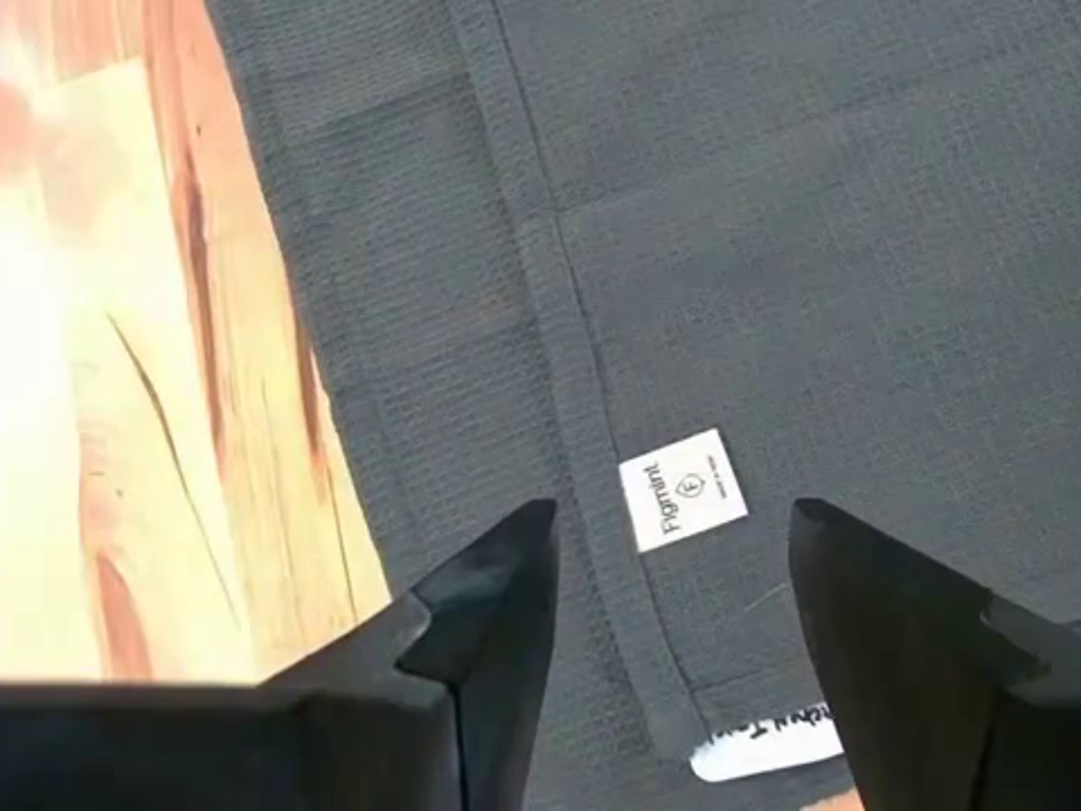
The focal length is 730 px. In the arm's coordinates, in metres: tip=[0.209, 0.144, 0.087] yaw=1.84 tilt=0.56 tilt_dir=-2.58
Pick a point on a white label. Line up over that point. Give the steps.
White label: pixel (685, 489)
Going straight down, the gripper lands at: (715, 530)
Offset right in the image ≈ -0.008 m
Offset up in the image ≈ 0.012 m
Image right, in the arm's axes = (cos(yaw), sin(yaw)) = (cos(1.84), sin(1.84)) = (-0.266, 0.964)
Image up, in the arm's axes = (-sin(yaw), cos(yaw)) = (-0.964, -0.266)
Move = offset right × image right + offset up × image up = -0.008 × (-0.266, 0.964) + 0.012 × (-0.964, -0.266) = (-0.009, -0.011) m
Target = tip + move = (0.209, 0.144) + (-0.009, -0.011) = (0.200, 0.133) m
Length of the move = √((-0.009)² + (-0.011)²) = 0.014 m
Already lined up (within 0.02 m)? 0.014 < 0.02, so yes
